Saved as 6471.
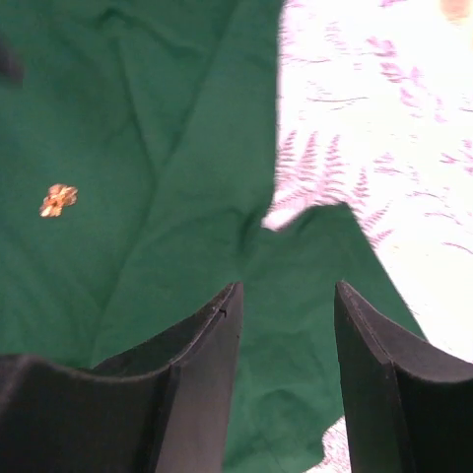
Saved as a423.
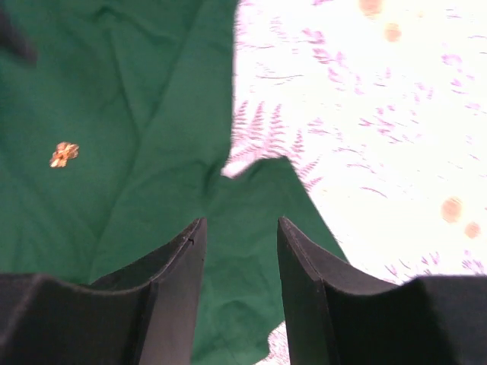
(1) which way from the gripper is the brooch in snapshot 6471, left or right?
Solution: Left
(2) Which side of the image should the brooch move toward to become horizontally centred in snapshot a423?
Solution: Right
